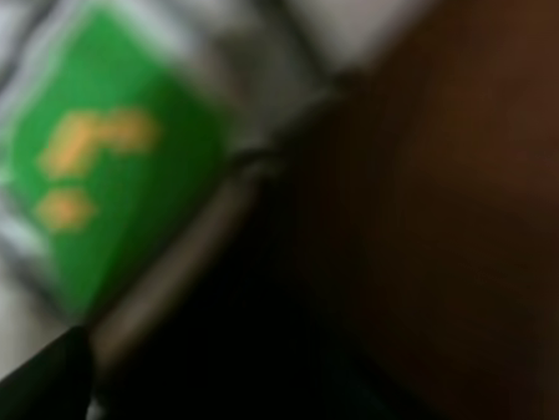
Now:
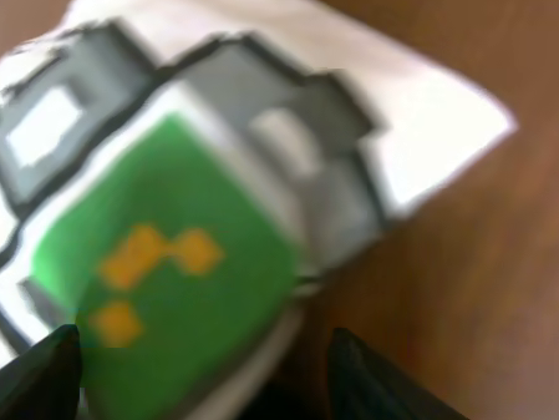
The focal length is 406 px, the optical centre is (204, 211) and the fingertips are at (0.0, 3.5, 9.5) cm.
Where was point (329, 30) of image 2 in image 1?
out of view
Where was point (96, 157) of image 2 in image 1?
[29, 52]
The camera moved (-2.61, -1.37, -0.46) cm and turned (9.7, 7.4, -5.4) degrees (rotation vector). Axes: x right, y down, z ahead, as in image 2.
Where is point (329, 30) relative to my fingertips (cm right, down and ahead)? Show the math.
Match in image 1: out of view, so can't triangulate
Estimated depth ~ 10.5 cm
Right of the camera = (x - centre x) * depth / focal length = (329 - 204) * 10.5 / 406 = 3.2 cm
Down from the camera = (y - centre y) * depth / focal length = (30 - 211) * 10.5 / 406 = -4.7 cm
Offset = (right, down, depth) - fingertips = (3.2, -4.7, 10.5) - (0.0, 3.5, 9.5) = (3.2, -8.2, 1.0) cm
Between the fingers? no
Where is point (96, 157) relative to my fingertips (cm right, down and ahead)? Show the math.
Match in image 1: (29, 52)
Lens distortion: small
Corrected for the turn = (29, 52) rotated by (-9.7, -7.4, 5.4) degrees = (-12, 102)
Disparity in x = -12 - 96 = -108 px
Pixels from centre = -12 - 204 = -216 px
Depth = (focal length * move right - pixels from centre * move ahead) / disparity = (406 * (-2.61) - (-216) * (-0.46)) / (-108) = (-1059.66 - 99.36) / (-108) = -1159.02 / (-108) = 10.7 cm
Right of the camera = (x - centre x) * depth / focal length = (96 - 204) * 10.7 / 406 = -2.8 cm
Down from the camera = (y - centre y) * depth / focal length = (157 - 211) * 10.7 / 406 = -1.4 cm
Offset = (right, down, depth) - fingertips = (-2.8, -1.4, 10.7) - (0.0, 3.5, 9.5) = (-2.8, -4.9, 1.2) cm
Between the fingers? no
